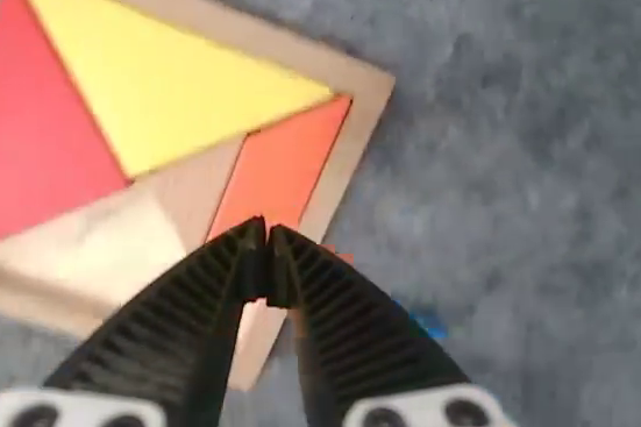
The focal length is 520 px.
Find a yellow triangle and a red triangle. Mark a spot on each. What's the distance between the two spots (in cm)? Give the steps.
Yellow triangle: at (166, 93), depth ≈ 15.3 cm
Red triangle: at (37, 159), depth ≈ 15.7 cm
Difference across the image ≈ 4.4 cm
Depth difference = 15.7 − 15.3 = 0.4 cm
Total distance = √(difference across the image² + depth difference²) = √(4.4² + 0.4²) = 4.4 cm
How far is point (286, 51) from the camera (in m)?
0.152
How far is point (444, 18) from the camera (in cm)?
16.0
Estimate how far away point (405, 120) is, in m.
0.168
